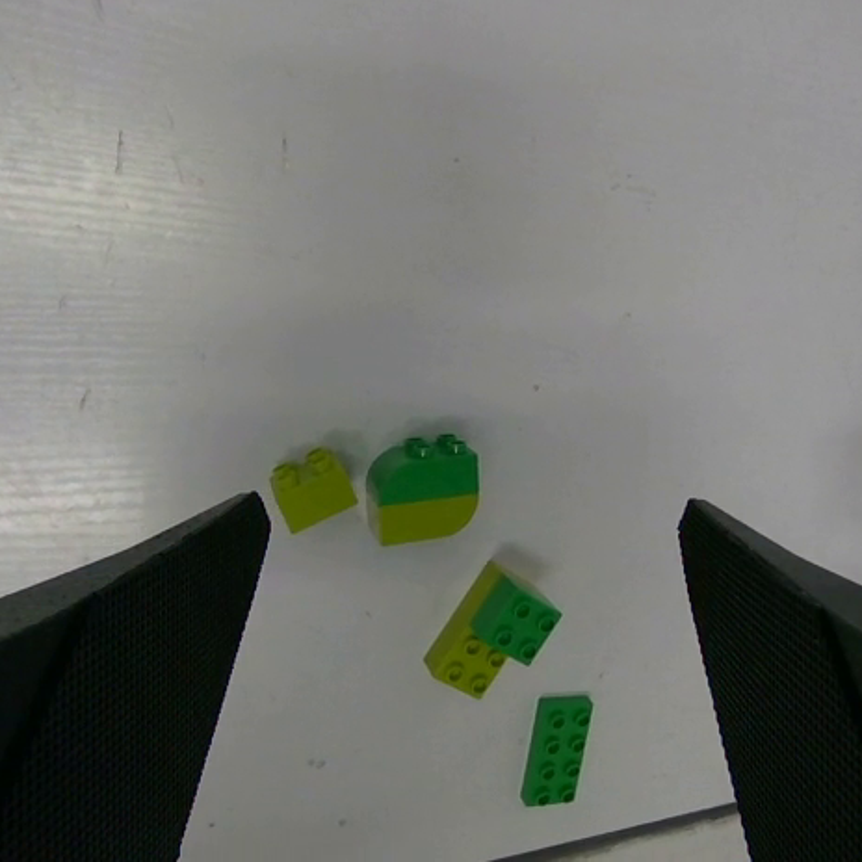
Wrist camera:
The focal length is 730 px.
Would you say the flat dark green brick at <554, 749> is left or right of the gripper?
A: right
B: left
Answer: A
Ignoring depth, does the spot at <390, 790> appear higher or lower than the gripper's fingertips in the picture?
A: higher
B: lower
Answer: B
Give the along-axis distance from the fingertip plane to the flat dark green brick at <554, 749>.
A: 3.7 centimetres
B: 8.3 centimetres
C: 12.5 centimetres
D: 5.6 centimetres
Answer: A
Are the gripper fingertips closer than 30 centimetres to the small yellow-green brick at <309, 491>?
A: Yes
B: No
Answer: A
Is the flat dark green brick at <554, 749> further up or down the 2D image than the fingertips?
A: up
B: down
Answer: B
